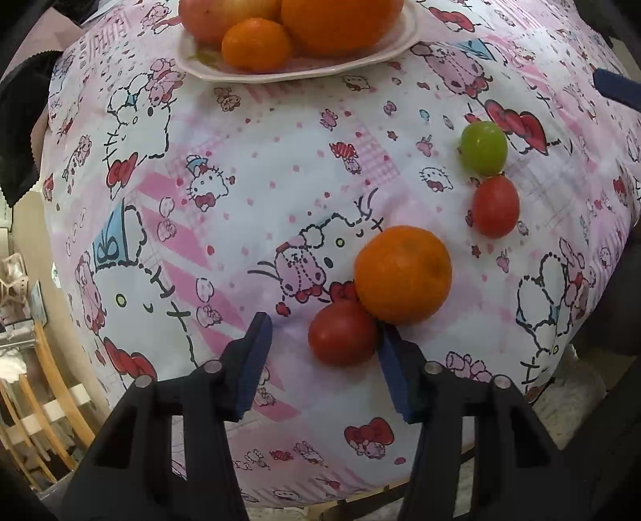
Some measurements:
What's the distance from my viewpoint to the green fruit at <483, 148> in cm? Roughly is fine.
Approximately 10 centimetres
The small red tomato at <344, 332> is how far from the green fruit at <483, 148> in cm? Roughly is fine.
Approximately 12 centimetres
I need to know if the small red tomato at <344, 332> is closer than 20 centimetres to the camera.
Yep
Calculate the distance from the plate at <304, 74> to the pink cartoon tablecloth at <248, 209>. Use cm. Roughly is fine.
Approximately 8 centimetres
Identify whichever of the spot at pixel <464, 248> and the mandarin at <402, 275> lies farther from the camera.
The spot at pixel <464, 248>
